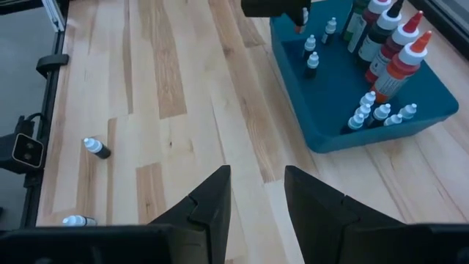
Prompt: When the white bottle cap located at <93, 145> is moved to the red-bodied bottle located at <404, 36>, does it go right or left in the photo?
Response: right

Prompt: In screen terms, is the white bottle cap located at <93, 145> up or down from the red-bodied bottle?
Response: down

